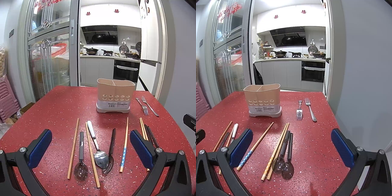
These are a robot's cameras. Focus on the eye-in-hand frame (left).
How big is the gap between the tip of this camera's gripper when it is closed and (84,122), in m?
0.226

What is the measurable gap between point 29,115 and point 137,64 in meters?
2.058

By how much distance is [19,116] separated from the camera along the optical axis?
90.7 cm

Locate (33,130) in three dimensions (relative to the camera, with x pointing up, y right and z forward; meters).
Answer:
(-0.121, -0.240, 0.272)

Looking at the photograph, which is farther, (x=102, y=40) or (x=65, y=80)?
(x=102, y=40)

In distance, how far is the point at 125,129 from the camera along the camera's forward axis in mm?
319

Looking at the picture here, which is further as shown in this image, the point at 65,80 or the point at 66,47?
the point at 65,80

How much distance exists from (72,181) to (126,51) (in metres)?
2.614

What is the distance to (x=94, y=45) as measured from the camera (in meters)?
2.333

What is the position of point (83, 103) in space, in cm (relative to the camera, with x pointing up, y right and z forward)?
(-2.9, -7.3, 47.5)

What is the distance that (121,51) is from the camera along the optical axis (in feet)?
7.284

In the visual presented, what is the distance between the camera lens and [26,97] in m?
0.973

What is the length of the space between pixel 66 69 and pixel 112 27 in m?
1.801

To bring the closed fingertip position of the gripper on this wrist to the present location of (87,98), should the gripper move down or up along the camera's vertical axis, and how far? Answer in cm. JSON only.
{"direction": "up", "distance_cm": 3.8}

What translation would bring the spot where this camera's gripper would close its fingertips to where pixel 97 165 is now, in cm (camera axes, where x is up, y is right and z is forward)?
(-12.8, 1.2, 6.2)

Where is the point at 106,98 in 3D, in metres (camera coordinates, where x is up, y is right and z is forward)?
(-0.001, 0.034, 0.379)

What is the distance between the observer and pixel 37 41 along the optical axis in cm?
67.7

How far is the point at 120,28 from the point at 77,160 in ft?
8.729

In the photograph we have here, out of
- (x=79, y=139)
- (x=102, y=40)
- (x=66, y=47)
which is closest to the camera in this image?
(x=79, y=139)

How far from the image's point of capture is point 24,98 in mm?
975

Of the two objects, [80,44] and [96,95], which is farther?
[80,44]

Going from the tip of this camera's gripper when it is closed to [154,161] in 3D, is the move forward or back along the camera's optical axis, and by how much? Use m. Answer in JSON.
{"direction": "back", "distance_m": 0.074}

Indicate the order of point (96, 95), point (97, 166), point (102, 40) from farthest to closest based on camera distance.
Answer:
1. point (102, 40)
2. point (96, 95)
3. point (97, 166)

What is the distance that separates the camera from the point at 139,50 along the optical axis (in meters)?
2.065

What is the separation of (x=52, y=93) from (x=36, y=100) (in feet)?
2.318

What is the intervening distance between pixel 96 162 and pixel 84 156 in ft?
0.130

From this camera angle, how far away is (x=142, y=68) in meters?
1.168
